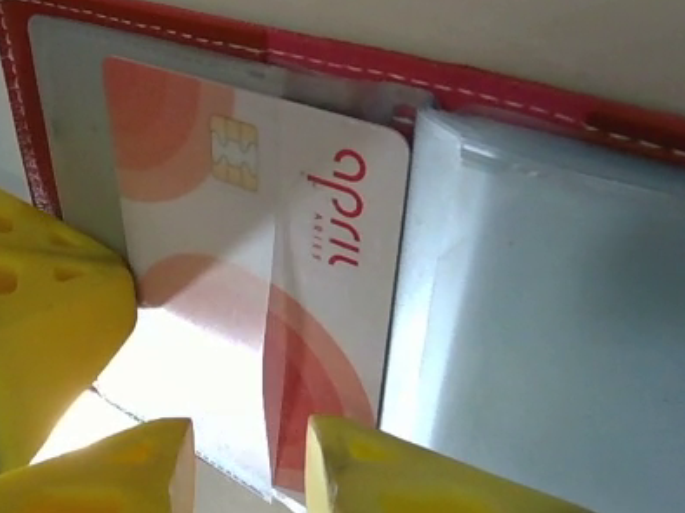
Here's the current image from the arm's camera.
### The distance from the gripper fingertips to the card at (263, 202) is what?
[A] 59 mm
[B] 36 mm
[B]

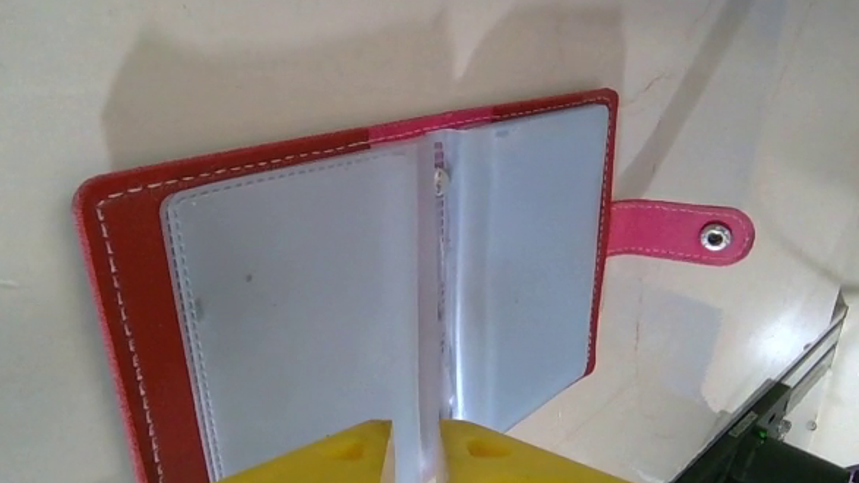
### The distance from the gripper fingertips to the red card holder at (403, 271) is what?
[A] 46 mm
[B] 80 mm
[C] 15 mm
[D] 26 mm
[A]

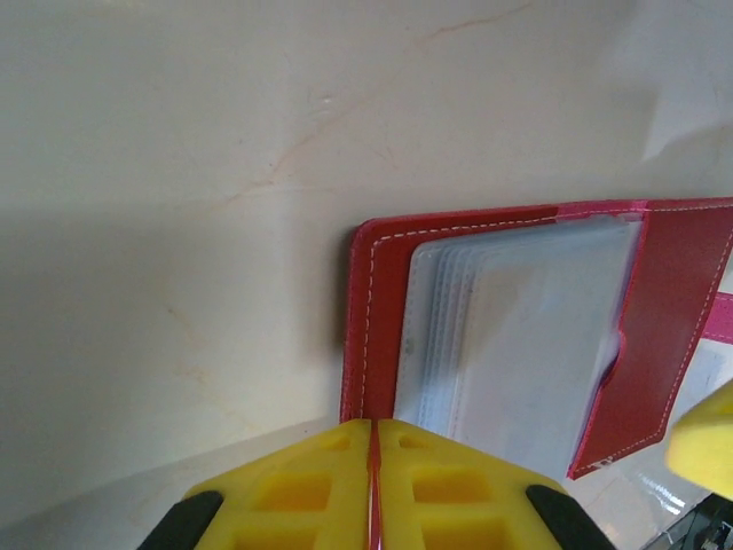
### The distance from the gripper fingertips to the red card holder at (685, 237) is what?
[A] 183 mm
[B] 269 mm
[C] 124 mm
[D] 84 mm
[C]

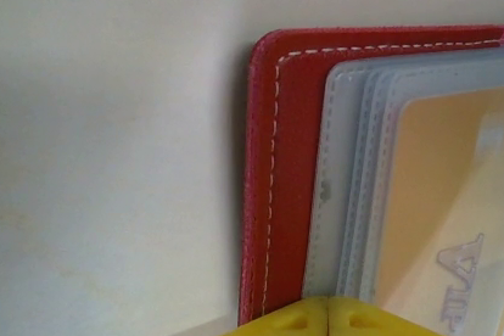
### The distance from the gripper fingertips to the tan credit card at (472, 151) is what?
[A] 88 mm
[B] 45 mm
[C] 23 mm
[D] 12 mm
[B]

